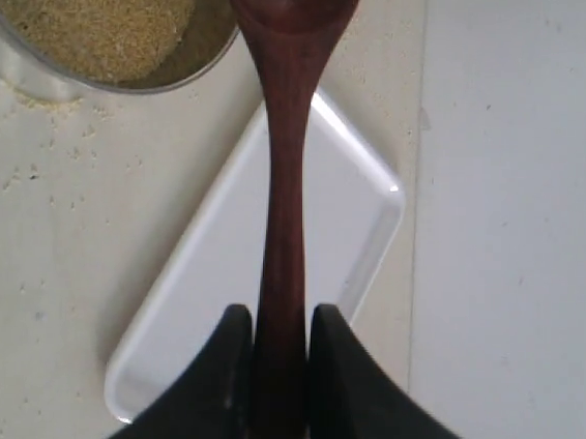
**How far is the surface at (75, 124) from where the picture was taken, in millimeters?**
About 279 mm.

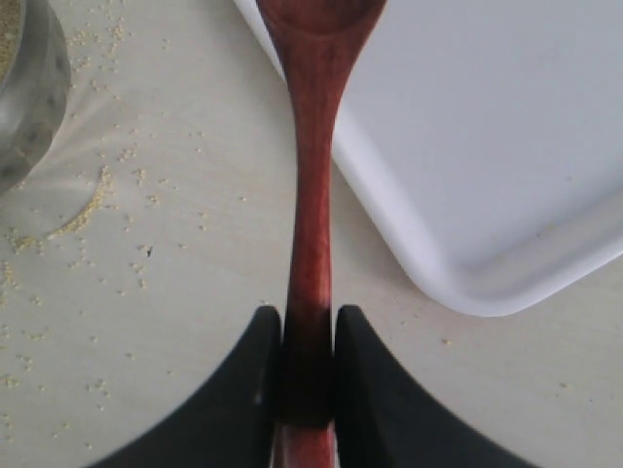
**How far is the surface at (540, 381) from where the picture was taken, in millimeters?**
About 181 mm.

